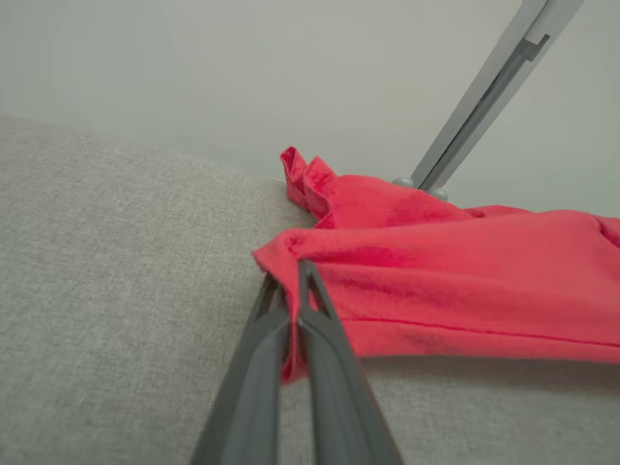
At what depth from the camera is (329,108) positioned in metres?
0.513

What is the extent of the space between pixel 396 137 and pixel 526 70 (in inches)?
7.94

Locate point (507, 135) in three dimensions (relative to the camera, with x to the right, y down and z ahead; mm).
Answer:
(328, -161, 532)

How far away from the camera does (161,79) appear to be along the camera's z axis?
487 millimetres

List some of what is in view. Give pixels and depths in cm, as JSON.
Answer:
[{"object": "pale wall", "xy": [145, 65], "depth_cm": 47.3}]

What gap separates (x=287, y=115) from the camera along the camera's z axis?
1.716 feet

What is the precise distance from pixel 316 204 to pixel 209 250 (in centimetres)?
8.3

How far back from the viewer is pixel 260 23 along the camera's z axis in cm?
43.5

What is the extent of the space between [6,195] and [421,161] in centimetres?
56.4

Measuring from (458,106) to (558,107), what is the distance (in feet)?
0.505

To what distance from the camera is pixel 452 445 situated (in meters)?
0.133

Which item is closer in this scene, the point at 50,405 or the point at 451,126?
the point at 50,405

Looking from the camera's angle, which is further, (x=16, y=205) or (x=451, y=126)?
(x=451, y=126)

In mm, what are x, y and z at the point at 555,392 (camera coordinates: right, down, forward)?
(138, 90, 172)

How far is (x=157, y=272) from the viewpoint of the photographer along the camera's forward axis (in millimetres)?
155

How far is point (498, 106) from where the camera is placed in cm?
50.2

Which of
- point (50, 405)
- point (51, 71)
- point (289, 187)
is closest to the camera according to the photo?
point (50, 405)

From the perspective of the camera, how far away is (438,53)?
0.457 meters
